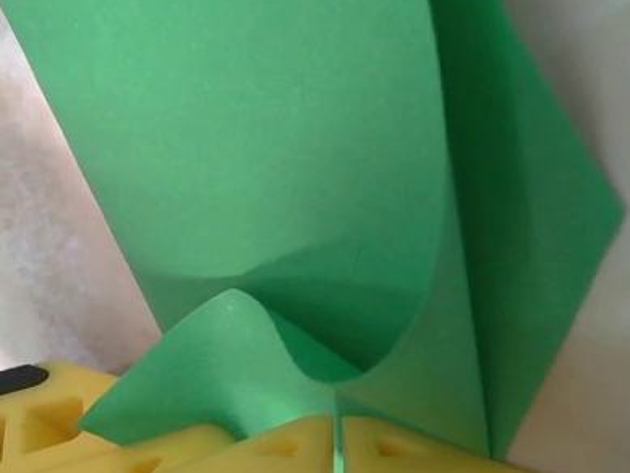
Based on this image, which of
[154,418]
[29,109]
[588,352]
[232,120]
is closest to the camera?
[588,352]

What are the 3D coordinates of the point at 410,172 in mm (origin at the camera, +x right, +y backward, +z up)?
(10, -65, 7)

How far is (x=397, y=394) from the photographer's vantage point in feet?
0.26

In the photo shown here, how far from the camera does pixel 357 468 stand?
0.243ft

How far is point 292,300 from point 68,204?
68 mm

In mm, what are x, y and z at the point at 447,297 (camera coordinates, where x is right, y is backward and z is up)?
(14, -67, -6)

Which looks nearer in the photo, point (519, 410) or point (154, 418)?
point (519, 410)

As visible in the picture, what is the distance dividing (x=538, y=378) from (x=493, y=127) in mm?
27

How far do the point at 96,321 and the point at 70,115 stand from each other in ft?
0.18

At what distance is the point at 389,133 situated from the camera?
6.5 cm

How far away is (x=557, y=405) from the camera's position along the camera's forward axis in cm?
6.6

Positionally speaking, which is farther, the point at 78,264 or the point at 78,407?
the point at 78,264

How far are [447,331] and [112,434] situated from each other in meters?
0.06

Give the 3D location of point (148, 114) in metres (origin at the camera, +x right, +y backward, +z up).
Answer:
(-0.024, -0.094, 0.018)

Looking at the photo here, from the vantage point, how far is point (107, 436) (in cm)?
10.4

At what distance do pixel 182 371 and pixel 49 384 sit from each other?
0.03m

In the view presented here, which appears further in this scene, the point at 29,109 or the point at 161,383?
the point at 29,109

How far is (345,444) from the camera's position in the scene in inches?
3.17

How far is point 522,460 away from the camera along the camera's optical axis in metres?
0.07

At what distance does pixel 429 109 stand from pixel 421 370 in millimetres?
31

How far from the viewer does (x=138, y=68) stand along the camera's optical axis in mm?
91

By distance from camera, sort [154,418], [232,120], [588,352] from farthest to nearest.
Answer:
1. [154,418]
2. [232,120]
3. [588,352]

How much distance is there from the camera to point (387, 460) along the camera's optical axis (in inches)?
2.99
